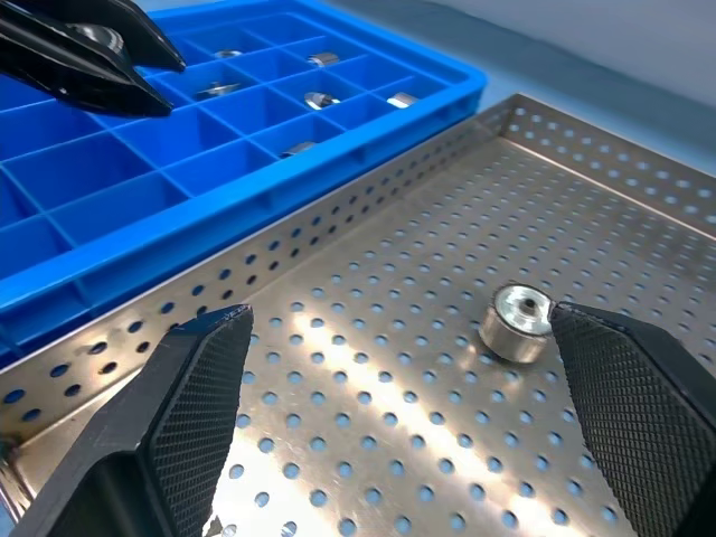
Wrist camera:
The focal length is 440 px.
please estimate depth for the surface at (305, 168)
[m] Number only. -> 0.24
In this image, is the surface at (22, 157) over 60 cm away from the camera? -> No
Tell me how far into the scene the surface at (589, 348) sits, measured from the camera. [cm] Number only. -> 9
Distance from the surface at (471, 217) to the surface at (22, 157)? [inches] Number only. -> 11
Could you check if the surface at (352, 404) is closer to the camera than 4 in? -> No
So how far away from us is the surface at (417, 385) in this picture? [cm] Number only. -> 23
